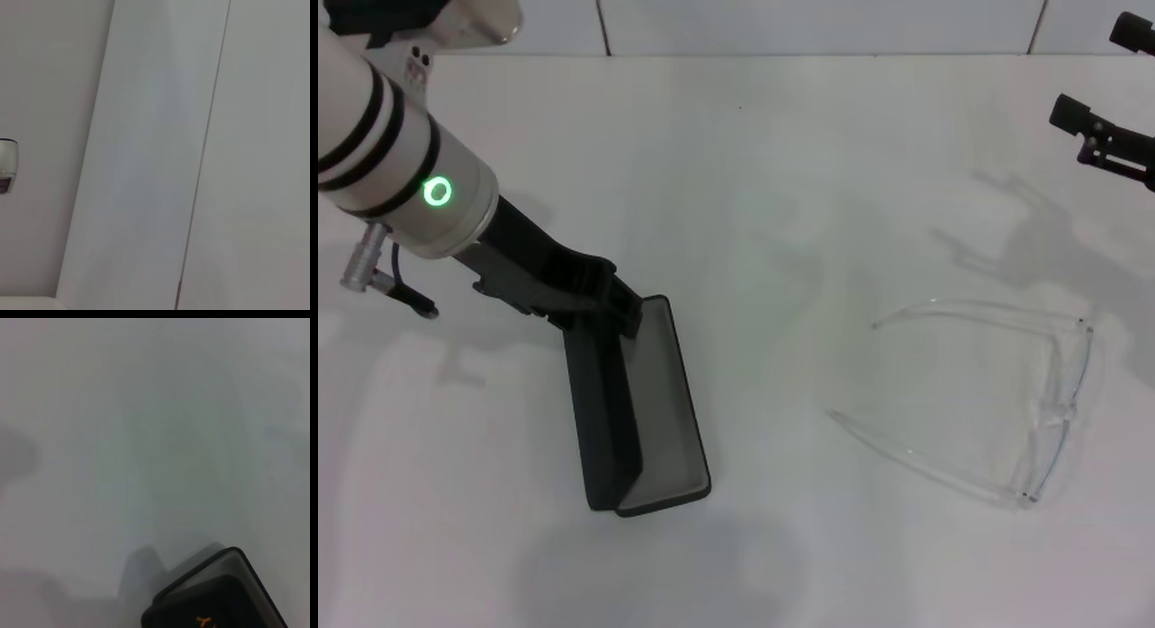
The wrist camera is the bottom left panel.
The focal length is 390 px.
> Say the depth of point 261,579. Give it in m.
approximately 0.261 m
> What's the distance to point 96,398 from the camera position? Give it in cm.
approximately 26.6 cm
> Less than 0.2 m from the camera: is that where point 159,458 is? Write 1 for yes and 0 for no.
0
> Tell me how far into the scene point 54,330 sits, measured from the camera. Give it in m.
approximately 0.271 m
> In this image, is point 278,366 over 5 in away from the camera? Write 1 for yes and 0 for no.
1
